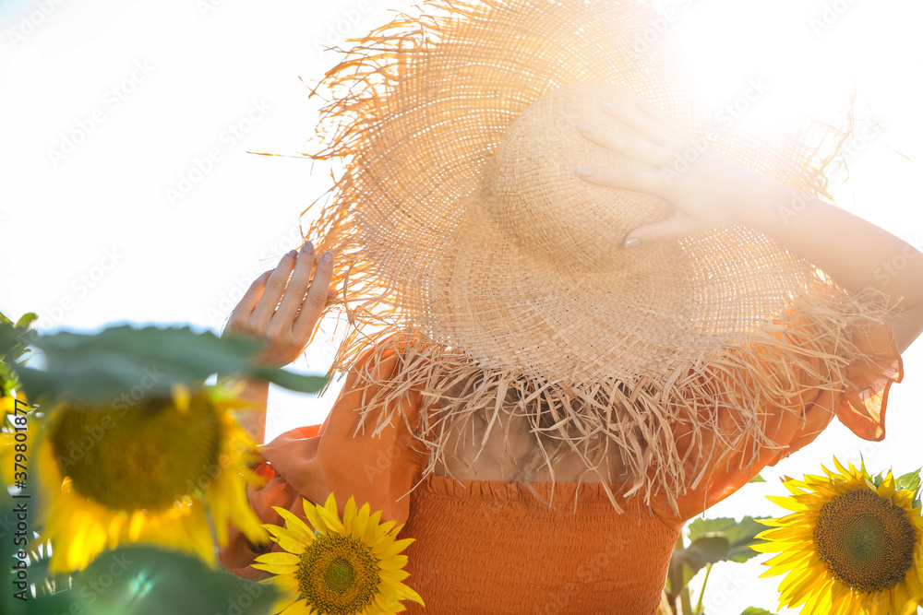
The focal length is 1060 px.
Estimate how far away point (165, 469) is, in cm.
79.5
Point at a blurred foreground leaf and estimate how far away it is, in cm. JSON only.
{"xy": [144, 363], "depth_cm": 70.6}
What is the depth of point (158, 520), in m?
0.847
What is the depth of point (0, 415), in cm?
89.2
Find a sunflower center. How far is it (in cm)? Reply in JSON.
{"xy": [139, 450], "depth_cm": 78.0}
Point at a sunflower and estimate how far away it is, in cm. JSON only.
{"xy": [144, 474], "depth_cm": 79.4}
